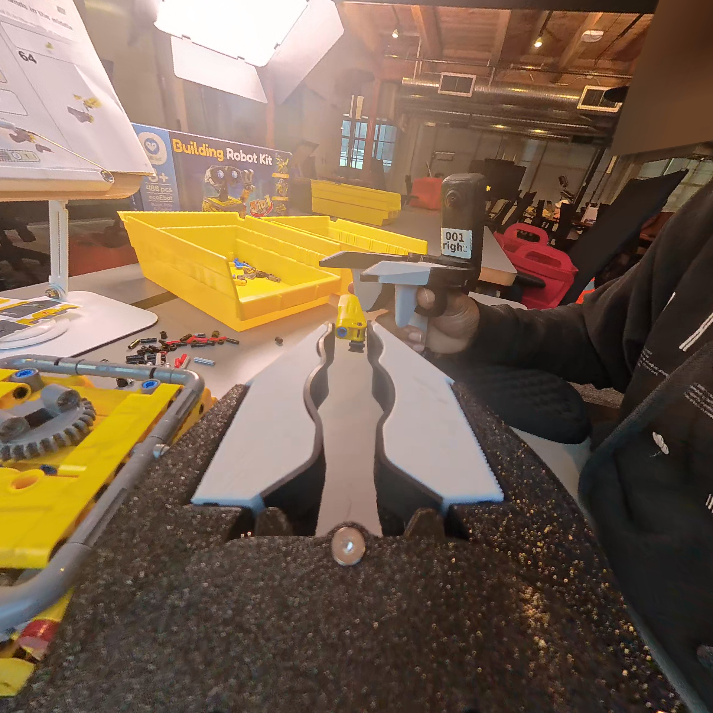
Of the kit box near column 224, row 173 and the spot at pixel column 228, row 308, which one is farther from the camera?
the kit box near column 224, row 173

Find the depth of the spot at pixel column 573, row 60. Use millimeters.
4685 mm

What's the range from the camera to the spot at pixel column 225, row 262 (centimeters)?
34.4 cm

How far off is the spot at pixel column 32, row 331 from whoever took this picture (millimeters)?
322 mm

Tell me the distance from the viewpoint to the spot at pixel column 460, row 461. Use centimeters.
7.2 cm

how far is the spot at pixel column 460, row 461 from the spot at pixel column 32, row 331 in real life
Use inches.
17.8 in

